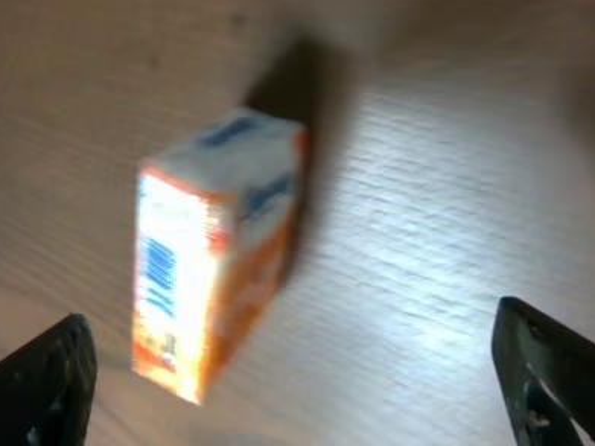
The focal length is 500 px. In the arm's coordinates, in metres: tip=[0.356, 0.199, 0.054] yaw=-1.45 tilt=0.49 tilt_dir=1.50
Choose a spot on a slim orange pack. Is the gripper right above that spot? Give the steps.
Slim orange pack: pixel (219, 184)
Going straight down, the gripper lands at: (382, 221)
Error right in the image ≈ -0.026 m
Error up in the image ≈ 0.022 m
Image right, in the arm's axes = (cos(yaw), sin(yaw)) = (cos(-1.45), sin(-1.45)) = (0.121, -0.993)
Image up, in the arm's axes = (-sin(yaw), cos(yaw)) = (0.993, 0.121)
Move = error right × image right + error up × image up = -0.026 × (0.121, -0.993) + 0.022 × (0.993, 0.121) = (0.019, 0.028) m
Goal = tip + move = (0.356, 0.199) + (0.019, 0.028) = (0.375, 0.227) m
Length of the move = √(0.019² + 0.028²) = 0.034 m
Lined up (within 0.02 m)? 0.034 ≥ 0.02, so no
